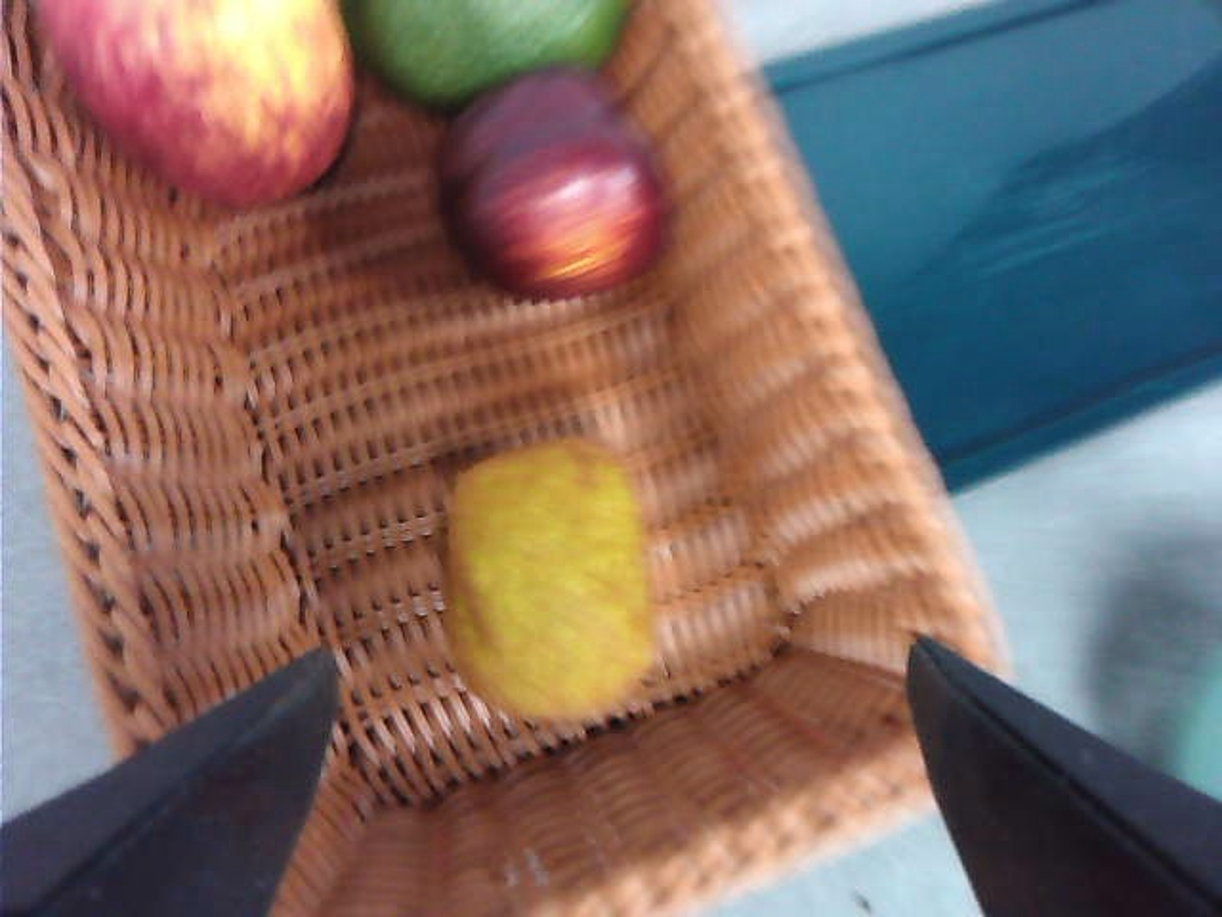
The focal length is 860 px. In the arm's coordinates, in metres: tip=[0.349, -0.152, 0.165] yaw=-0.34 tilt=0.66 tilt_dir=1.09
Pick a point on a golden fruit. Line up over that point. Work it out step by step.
Golden fruit: at (550, 577)
Going straight down, the gripper lands at: (592, 690)
Offset right in the picture ~ -0.011 m
Offset up in the picture ~ 0.026 m
Picture right, in the arm's axes = (cos(yaw), sin(yaw)) = (cos(-0.34), sin(-0.34)) = (0.943, -0.333)
Picture up, in the arm's axes = (-sin(yaw), cos(yaw)) = (0.333, 0.943)
Move = offset right * picture right + offset up * picture up = -0.011 * (0.943, -0.333) + 0.026 * (0.333, 0.943) = (-0.002, 0.028) m
Target = tip + move = (0.349, -0.152) + (-0.002, 0.028) = (0.347, -0.124) m
Distance to move = sqrt((-0.002)**2 + 0.028**2) = 0.028 m
Already lined up (within 0.02 m)? 0.028 >= 0.02, so no
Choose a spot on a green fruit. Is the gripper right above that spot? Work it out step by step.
Green fruit: at (480, 37)
Going straight down, the gripper lands at: (592, 690)
Offset right in the picture ~ -0.033 m
Offset up in the picture ~ 0.174 m
Picture right, in the arm's axes = (cos(yaw), sin(yaw)) = (cos(-0.34), sin(-0.34)) = (0.943, -0.333)
Picture up, in the arm's axes = (-sin(yaw), cos(yaw)) = (0.333, 0.943)
Move = offset right * picture right + offset up * picture up = -0.033 * (0.943, -0.333) + 0.174 * (0.333, 0.943) = (0.027, 0.175) m
Target = tip + move = (0.349, -0.152) + (0.027, 0.175) = (0.376, 0.023) m
Distance to move = sqrt(0.027**2 + 0.175**2) = 0.177 m
Lined up (within 0.02 m)? 0.177 >= 0.02, so no
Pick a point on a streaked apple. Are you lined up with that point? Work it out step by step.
Streaked apple: at (189, 88)
Going straight down, the gripper lands at: (592, 690)
Offset right in the picture ~ -0.101 m
Offset up in the picture ~ 0.141 m
Picture right, in the arm's axes = (cos(yaw), sin(yaw)) = (cos(-0.34), sin(-0.34)) = (0.943, -0.333)
Picture up, in the arm's axes = (-sin(yaw), cos(yaw)) = (0.333, 0.943)
Move = offset right * picture right + offset up * picture up = -0.101 * (0.943, -0.333) + 0.141 * (0.333, 0.943) = (-0.048, 0.167) m
Target = tip + move = (0.349, -0.152) + (-0.048, 0.167) = (0.301, 0.015) m
Distance to move = sqrt((-0.048)**2 + 0.167**2) = 0.174 m
Lined up (within 0.02 m)? 0.174 >= 0.02, so no
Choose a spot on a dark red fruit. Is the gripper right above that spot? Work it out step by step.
Dark red fruit: at (554, 201)
Going straight down, the gripper lands at: (592, 690)
Offset right in the picture ~ -0.012 m
Offset up in the picture ~ 0.123 m
Picture right, in the arm's axes = (cos(yaw), sin(yaw)) = (cos(-0.34), sin(-0.34)) = (0.943, -0.333)
Picture up, in the arm's axes = (-sin(yaw), cos(yaw)) = (0.333, 0.943)
Move = offset right * picture right + offset up * picture up = -0.012 * (0.943, -0.333) + 0.123 * (0.333, 0.943) = (0.030, 0.120) m
Target = tip + move = (0.349, -0.152) + (0.030, 0.120) = (0.379, -0.032) m
Distance to move = sqrt(0.030**2 + 0.120**2) = 0.124 m
Lined up (within 0.02 m)? 0.124 >= 0.02, so no
